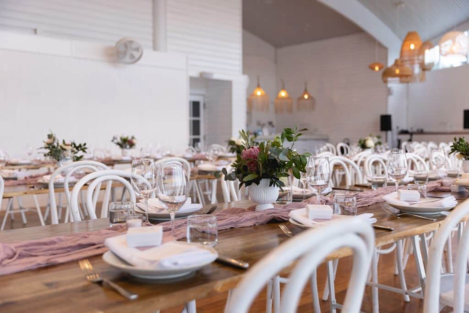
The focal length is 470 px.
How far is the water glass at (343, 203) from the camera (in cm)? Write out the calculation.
Edges: (333, 204), (356, 204)
Real size ~ 9.3 cm
Apparent size = 356 - 333 = 23 px
Distance = focal length * real size / apparent size = 470 * 9.3 / 23 = 190.0 cm
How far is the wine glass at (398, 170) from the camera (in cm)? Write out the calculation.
Edges: (397, 148), (397, 191)
Real size ~ 21.1 cm
Apparent size = 191 - 148 = 43 px
Distance = focal length * real size / apparent size = 470 * 21.1 / 43 = 230.6 cm
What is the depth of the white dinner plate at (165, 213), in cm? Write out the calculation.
Edges: (135, 207), (201, 208)
Real size ~ 26.6 cm
Apparent size = sqrt((201 - 135)**2 + (208 - 207)**2) = 66 px
Distance = focal length * real size / apparent size = 470 * 26.6 / 66 = 189.4 cm
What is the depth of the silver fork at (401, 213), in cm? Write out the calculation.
Edges: (381, 203), (436, 220)
Real size ~ 24.2 cm
Apparent size = sqrt((436 - 381)**2 + (220 - 203)**2) = 58 px
Distance = focal length * real size / apparent size = 470 * 24.2 / 58 = 196.1 cm
